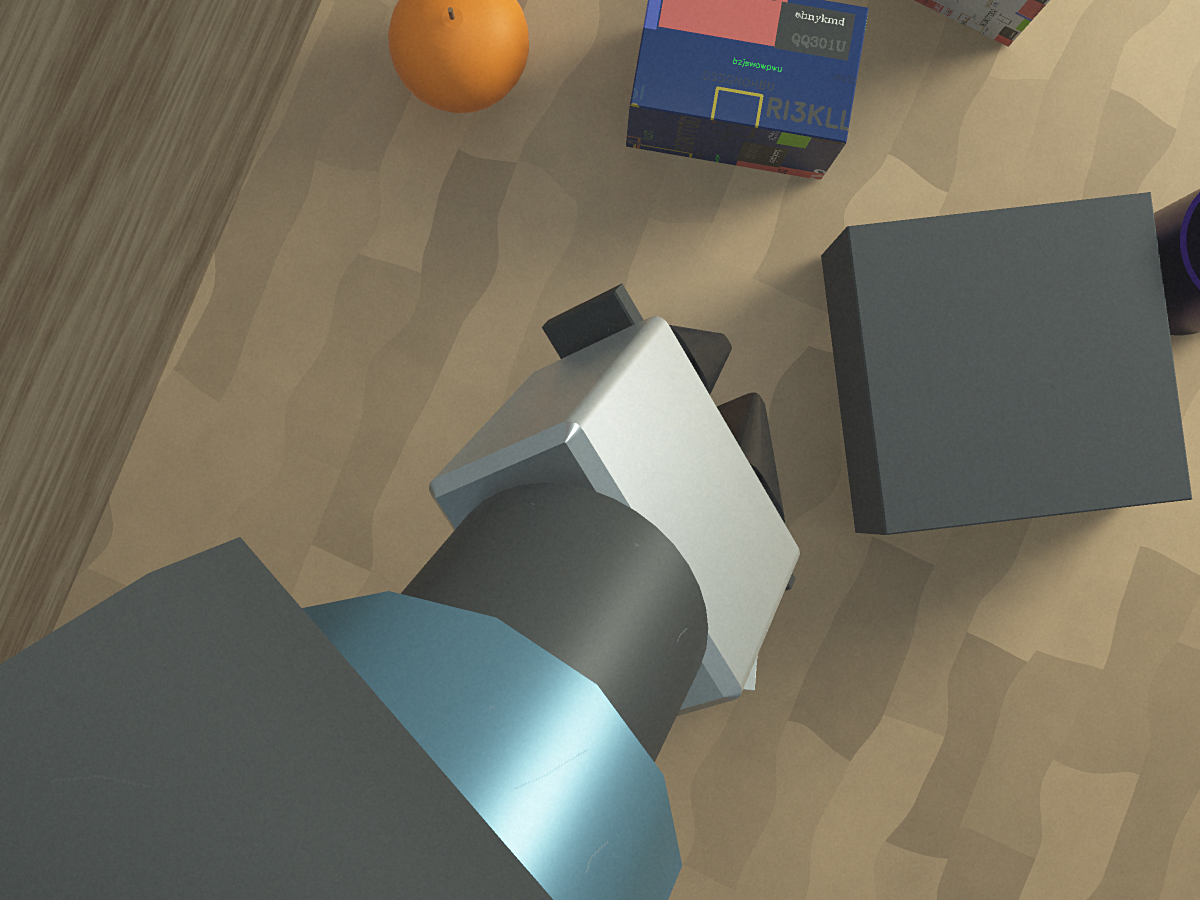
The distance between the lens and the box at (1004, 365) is 0.645 m.
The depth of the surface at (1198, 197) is 0.644 m.
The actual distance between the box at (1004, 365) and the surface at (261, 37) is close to 1.257 m.
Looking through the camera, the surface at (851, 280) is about 0.653 m away.
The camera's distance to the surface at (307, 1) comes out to 1.645 m.
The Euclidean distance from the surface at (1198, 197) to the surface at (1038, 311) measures 0.093 m.
